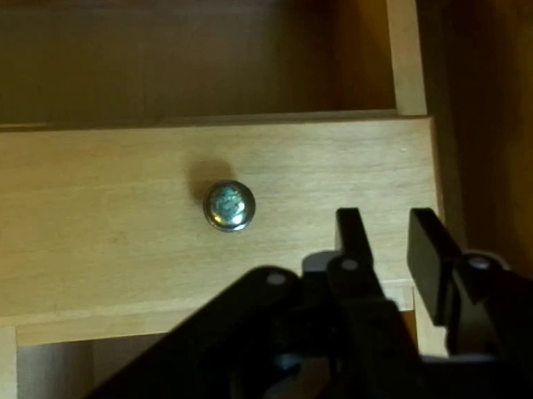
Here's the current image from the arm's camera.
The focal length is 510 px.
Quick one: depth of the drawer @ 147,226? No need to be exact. Approximately 24 cm.
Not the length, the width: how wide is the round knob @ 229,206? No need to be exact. Something like 2 cm.
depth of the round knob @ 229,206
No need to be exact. Roughly 22 cm from the viewpoint.
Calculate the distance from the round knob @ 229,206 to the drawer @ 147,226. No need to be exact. Roughly 4 cm in a straight line.
